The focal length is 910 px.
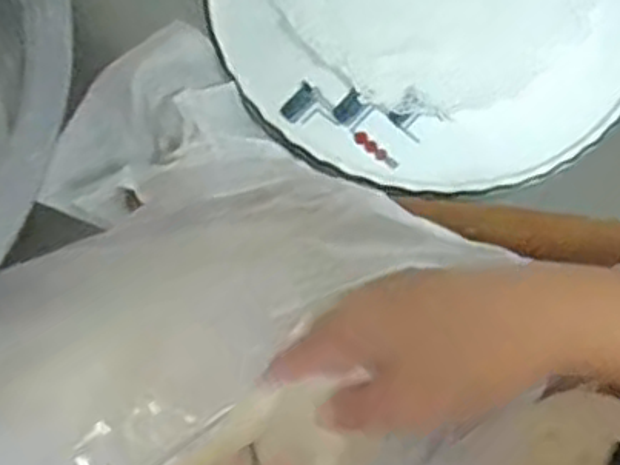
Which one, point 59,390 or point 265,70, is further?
point 265,70

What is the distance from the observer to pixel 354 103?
53.5 cm

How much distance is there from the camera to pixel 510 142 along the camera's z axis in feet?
1.717

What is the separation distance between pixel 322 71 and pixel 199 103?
75mm

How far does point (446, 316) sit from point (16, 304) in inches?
7.83

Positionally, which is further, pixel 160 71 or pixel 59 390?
pixel 160 71

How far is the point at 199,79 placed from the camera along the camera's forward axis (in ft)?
1.802

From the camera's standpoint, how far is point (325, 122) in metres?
0.534

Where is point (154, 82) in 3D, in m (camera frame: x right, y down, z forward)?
(-0.091, -0.089, 0.545)

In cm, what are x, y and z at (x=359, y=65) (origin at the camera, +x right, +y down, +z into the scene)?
(3.0, -10.1, 54.2)

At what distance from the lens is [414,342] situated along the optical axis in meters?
0.339

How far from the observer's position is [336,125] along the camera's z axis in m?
0.533

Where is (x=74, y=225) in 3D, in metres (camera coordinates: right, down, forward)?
(-0.132, -0.005, 0.534)

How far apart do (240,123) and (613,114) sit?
0.720 feet

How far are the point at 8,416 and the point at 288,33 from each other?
0.276 metres

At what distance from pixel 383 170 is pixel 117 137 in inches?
6.15

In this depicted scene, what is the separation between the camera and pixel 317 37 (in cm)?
54.8

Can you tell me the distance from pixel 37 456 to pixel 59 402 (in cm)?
2.2

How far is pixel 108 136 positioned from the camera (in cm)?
53.9

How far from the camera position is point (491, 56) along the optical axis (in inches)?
20.93
